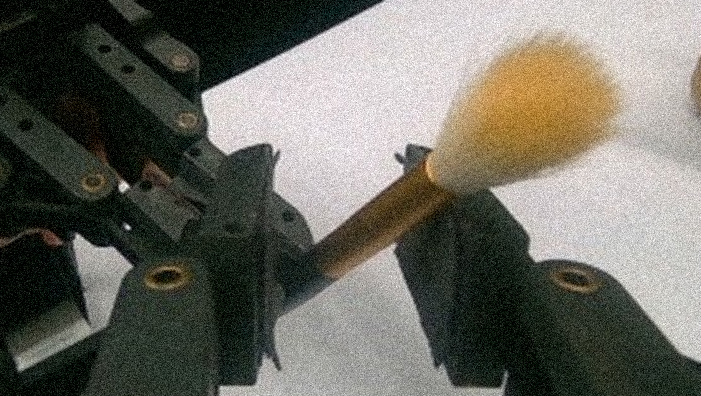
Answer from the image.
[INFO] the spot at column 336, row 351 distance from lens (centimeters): 24.2
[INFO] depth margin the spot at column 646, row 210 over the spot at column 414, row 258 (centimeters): 17.3
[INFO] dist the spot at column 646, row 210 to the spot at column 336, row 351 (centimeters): 15.3
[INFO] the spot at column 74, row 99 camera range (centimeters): 15.6
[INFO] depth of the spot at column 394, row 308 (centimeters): 25.4
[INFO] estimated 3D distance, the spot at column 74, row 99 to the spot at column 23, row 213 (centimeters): 5.6
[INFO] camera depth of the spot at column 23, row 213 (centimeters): 11.2
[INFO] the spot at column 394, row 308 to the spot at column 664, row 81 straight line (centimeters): 21.7
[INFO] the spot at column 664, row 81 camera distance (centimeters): 33.6
